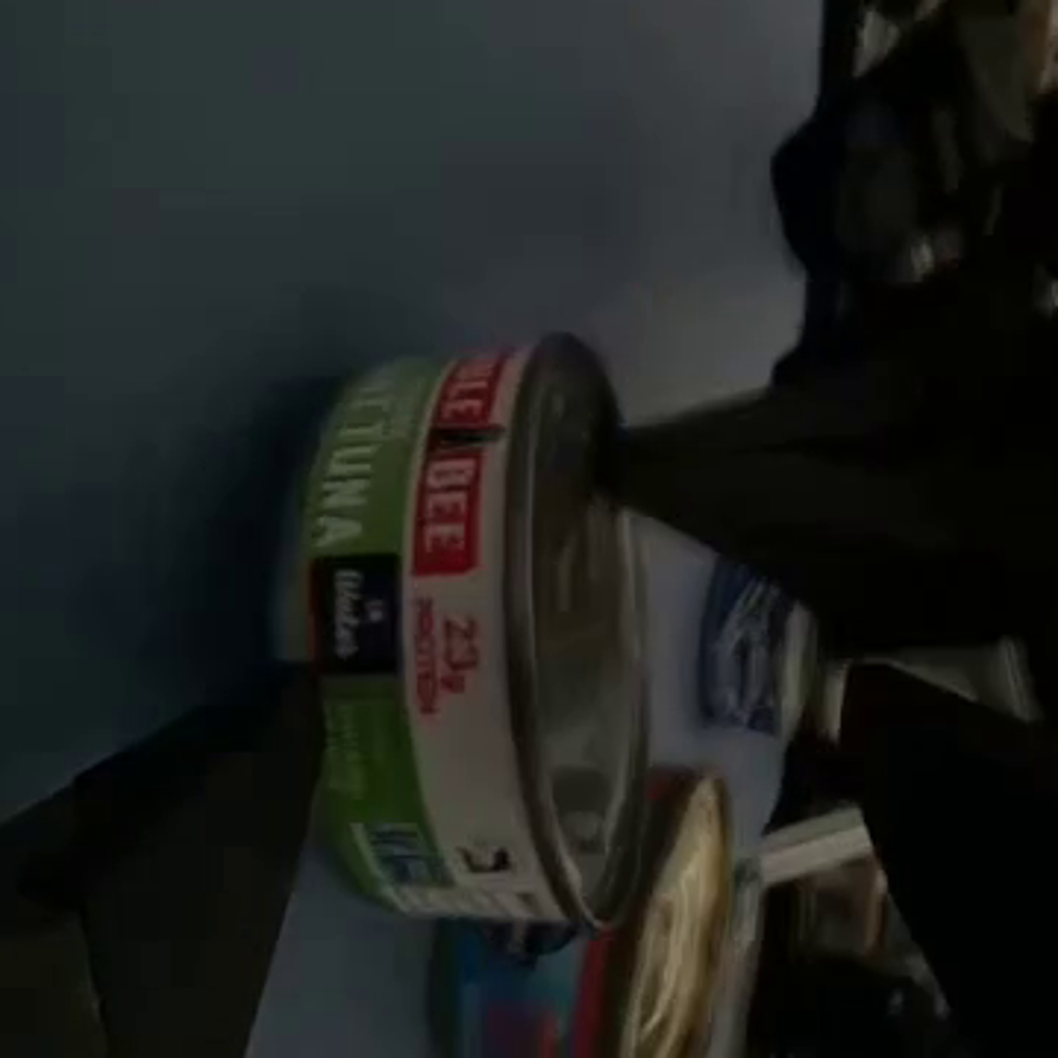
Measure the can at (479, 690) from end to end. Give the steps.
Real span ≈ 7.9 cm
Endpoints: (452, 362), (498, 919)
Span in the image = √((498 - 452)² + (919 - 362)²) = 559 px
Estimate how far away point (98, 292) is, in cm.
10.8
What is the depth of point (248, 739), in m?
0.08
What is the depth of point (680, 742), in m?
0.39
